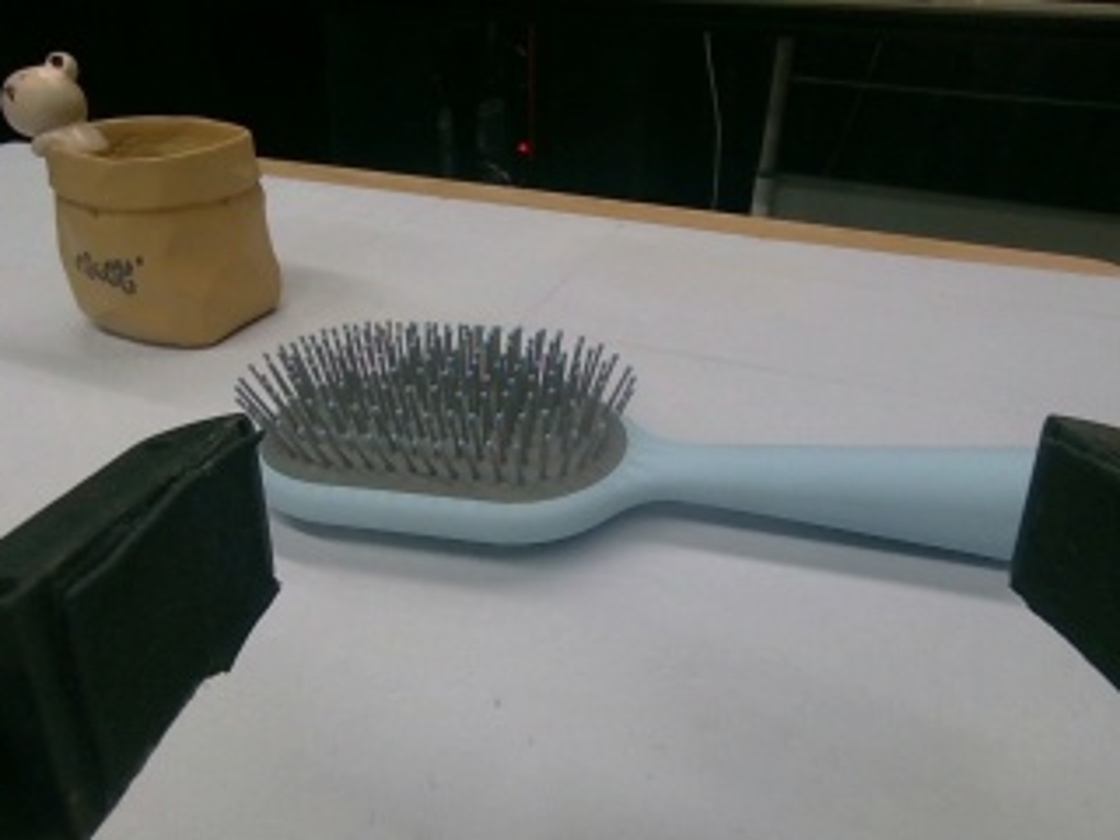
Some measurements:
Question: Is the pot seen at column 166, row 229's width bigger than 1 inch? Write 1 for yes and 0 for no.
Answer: 1

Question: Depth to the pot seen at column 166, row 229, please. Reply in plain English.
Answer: Looks like 11.3 inches.

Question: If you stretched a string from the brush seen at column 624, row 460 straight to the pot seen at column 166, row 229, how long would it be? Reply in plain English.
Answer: 7.9 inches or so.

